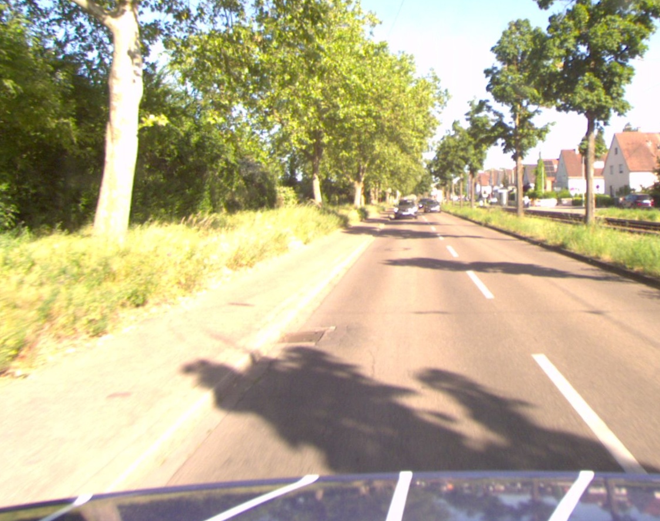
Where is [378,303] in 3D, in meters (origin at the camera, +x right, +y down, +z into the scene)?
(0.86, 0.67, 8.77)

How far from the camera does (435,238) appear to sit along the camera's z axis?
22352mm

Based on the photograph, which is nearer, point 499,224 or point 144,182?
point 144,182

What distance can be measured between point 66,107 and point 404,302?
35.6 ft

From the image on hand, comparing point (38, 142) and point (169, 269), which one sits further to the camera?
point (38, 142)

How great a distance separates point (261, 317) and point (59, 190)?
1171cm

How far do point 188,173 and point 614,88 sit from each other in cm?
1800

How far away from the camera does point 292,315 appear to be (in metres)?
7.73

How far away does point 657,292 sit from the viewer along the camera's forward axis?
8.05 meters

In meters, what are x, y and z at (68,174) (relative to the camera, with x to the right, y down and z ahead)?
(-7.71, -2.69, 17.41)

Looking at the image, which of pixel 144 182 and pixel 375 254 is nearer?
pixel 375 254

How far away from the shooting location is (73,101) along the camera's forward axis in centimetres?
1421

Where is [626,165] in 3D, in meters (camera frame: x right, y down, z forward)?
(42.69, -13.43, 69.97)

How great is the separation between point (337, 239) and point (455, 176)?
4728 cm

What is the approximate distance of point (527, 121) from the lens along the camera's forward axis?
77.5ft

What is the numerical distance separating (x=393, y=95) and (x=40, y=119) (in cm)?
1583

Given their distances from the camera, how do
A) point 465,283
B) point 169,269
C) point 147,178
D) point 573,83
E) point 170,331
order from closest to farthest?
point 170,331 < point 169,269 < point 465,283 < point 573,83 < point 147,178

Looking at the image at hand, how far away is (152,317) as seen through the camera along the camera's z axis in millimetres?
7586

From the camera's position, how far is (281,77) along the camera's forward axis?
34.7ft

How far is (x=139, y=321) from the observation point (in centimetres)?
729

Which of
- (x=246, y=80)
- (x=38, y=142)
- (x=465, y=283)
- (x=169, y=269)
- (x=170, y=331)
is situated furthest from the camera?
(x=38, y=142)

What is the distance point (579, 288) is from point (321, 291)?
474cm

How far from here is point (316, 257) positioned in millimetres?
14770
